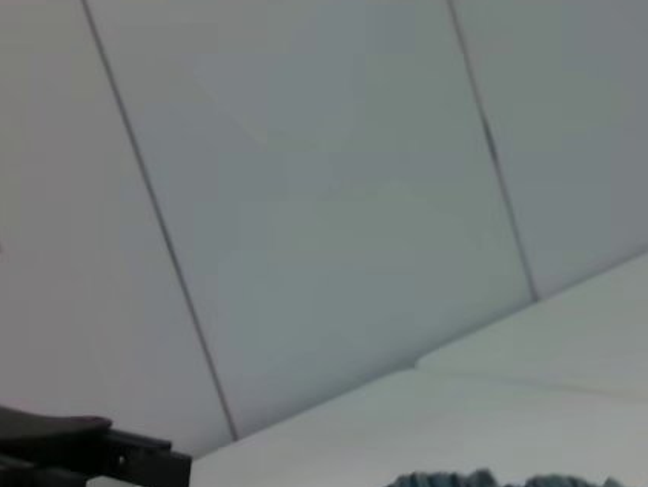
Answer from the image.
Relative to the camera, pixel (x=495, y=16) is deeper than pixel (x=286, y=464) by 22.6cm.
Checking pixel (x=472, y=76) against pixel (x=149, y=195), the one with less depth is pixel (x=149, y=195).
Measured from the camera, pixel (x=568, y=433) is 66.4cm away.
In camera coordinates, pixel (x=610, y=77) has a depth of 110.1cm.
The distance between the lens and pixel (x=413, y=186) is 100.1cm.
